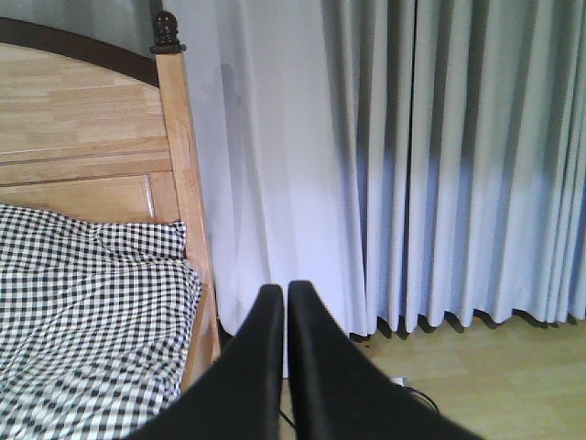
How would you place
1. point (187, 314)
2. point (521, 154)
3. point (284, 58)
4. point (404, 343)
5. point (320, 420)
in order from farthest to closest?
point (404, 343) > point (521, 154) > point (284, 58) > point (187, 314) > point (320, 420)

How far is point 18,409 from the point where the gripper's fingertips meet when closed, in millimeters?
720

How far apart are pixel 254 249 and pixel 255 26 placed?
63.1cm

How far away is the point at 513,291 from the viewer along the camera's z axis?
1.659 m

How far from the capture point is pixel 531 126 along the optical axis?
1.458 meters

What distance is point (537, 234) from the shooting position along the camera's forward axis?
161.0cm

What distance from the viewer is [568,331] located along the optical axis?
1658mm

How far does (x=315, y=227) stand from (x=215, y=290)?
0.353m

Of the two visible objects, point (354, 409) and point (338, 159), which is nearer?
point (354, 409)

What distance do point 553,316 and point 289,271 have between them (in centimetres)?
101.6

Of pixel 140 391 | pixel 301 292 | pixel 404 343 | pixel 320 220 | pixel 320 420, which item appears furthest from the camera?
pixel 404 343

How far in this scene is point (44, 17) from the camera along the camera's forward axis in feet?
3.872

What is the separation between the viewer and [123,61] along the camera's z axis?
1.120m

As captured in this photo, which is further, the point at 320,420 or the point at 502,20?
the point at 502,20

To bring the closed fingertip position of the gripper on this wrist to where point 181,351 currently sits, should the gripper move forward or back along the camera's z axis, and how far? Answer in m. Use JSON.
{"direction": "forward", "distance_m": 0.766}

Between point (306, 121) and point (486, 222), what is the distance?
75.4cm

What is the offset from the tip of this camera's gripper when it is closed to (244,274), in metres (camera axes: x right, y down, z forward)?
(-0.119, 0.192, 1.246)

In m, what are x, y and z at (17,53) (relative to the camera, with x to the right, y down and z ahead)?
(-0.634, -0.351, 1.093)

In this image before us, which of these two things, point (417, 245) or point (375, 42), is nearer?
point (375, 42)

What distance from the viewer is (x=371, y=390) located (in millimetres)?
72

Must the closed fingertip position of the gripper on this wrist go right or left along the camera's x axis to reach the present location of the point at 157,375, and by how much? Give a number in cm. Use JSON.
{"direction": "left", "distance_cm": 20.5}

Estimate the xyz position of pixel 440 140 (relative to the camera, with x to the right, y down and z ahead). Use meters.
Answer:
(0.505, -0.193, 1.467)

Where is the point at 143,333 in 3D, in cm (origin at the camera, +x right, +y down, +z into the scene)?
(-27.4, 25.9, 89.4)

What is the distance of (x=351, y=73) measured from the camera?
1334 millimetres

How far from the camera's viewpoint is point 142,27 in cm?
123.1

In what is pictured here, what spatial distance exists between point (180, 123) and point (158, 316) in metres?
0.486

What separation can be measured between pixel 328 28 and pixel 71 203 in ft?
2.799
